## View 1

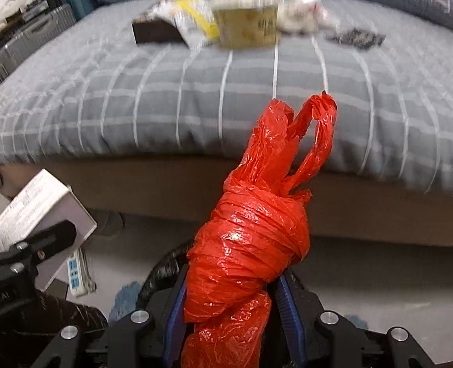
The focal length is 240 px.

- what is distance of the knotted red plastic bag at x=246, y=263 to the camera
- About 90 millimeters
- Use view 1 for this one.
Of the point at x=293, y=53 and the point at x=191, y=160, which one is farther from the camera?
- The point at x=191, y=160
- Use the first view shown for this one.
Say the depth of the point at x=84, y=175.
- About 372 millimeters
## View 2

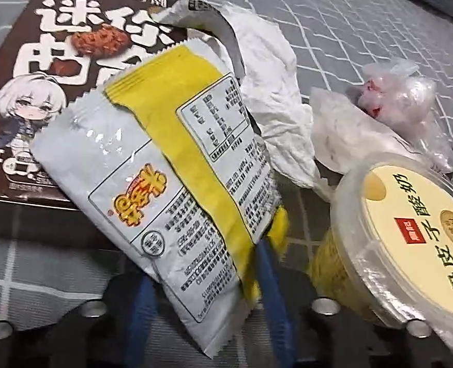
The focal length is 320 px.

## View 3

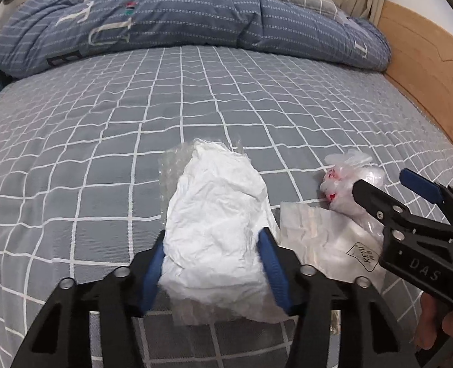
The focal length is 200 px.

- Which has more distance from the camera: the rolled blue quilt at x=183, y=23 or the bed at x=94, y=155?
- The rolled blue quilt
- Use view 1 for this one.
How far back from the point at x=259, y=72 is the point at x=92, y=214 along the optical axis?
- About 567 millimeters
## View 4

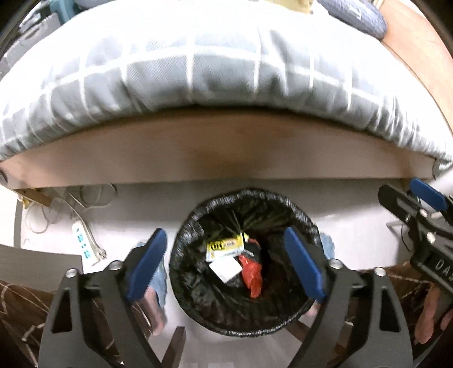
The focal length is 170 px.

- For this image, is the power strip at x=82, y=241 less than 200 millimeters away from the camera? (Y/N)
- N
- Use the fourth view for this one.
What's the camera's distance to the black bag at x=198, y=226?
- About 286 millimeters
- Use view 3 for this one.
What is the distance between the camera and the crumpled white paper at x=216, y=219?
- About 107 millimeters
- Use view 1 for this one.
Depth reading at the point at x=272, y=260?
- About 94 millimeters
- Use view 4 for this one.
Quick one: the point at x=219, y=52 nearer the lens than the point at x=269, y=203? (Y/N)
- Y
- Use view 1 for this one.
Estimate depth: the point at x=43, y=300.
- About 234 millimeters
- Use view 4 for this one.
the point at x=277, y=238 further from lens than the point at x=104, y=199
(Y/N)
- N
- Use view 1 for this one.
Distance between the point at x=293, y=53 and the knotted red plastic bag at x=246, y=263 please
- About 239 millimeters
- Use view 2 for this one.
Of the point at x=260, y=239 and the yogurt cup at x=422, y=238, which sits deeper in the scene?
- The point at x=260, y=239
